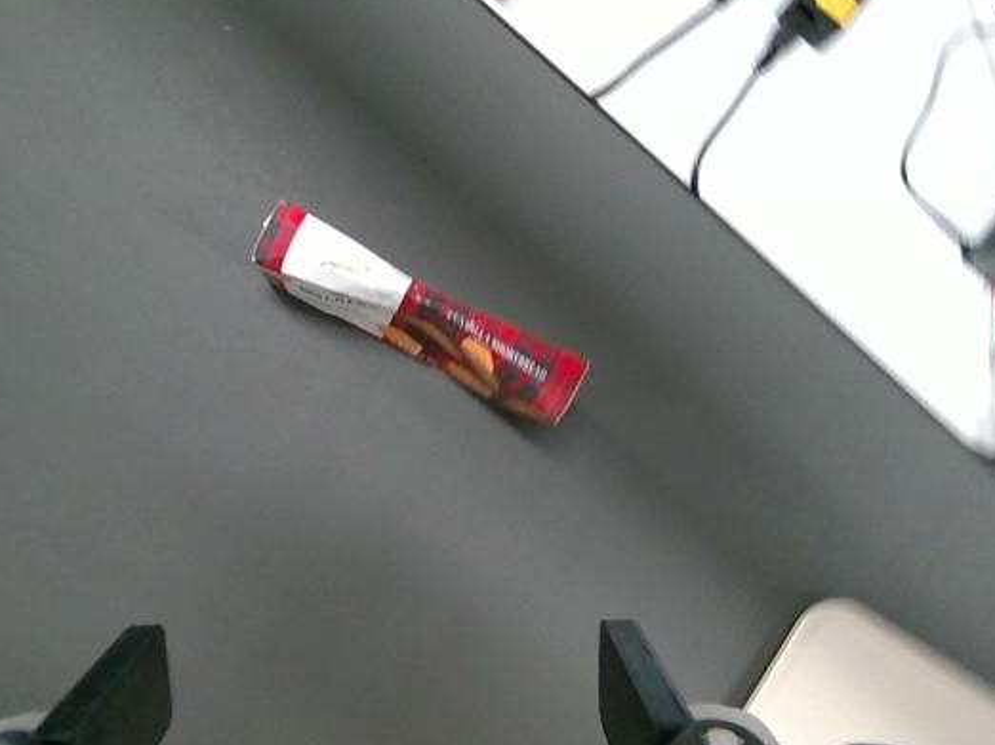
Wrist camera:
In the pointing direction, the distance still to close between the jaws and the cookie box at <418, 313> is 29.0 centimeters.
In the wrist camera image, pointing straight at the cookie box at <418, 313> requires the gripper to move up.
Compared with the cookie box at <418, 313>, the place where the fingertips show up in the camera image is lower.
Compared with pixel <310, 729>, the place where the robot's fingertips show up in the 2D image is higher.
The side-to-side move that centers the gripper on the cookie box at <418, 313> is 0.5 centimeters right.
